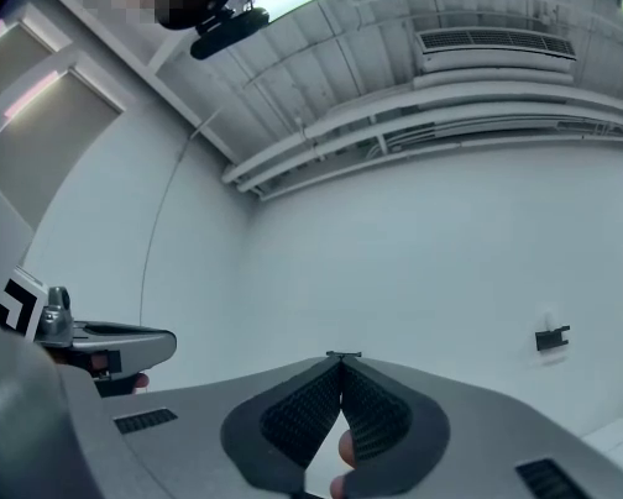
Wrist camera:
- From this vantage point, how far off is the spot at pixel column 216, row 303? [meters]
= 1.581
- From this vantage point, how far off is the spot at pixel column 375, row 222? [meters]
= 1.231
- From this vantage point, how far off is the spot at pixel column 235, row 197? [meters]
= 1.914
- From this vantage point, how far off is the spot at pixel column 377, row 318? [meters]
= 0.949
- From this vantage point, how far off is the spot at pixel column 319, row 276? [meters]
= 1.281
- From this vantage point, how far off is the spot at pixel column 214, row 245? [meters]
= 1.654
